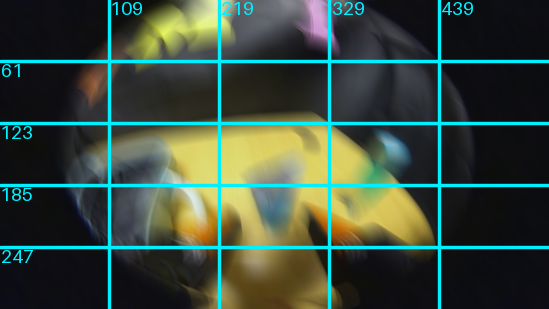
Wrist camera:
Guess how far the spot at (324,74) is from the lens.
378 millimeters
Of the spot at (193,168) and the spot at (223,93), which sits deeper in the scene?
the spot at (223,93)
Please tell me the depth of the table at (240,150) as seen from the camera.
314 millimeters
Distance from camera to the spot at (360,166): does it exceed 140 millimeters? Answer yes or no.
yes
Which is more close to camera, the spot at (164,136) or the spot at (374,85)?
the spot at (164,136)
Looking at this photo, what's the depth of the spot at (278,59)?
309 millimeters
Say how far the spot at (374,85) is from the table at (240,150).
631 millimeters
